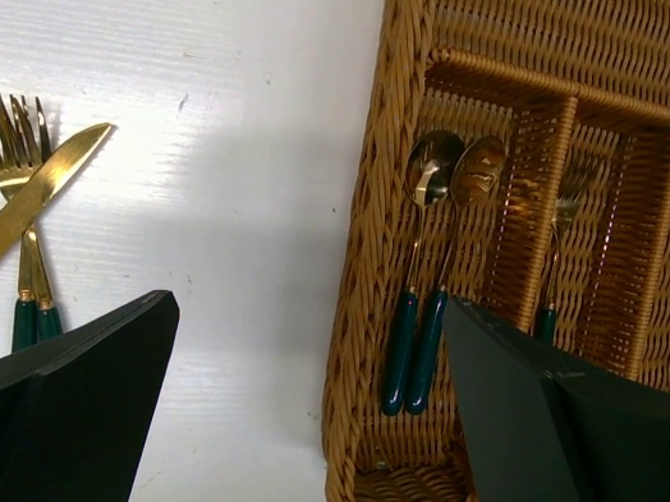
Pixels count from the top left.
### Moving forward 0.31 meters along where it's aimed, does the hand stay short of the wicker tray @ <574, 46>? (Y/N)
N.

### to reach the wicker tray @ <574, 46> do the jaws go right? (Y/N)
Y.

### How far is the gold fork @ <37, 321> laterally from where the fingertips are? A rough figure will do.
Left 0.15 meters.

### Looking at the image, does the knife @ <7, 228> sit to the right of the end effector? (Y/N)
N.

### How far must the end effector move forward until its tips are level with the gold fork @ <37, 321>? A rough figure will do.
Roughly 0.06 meters.

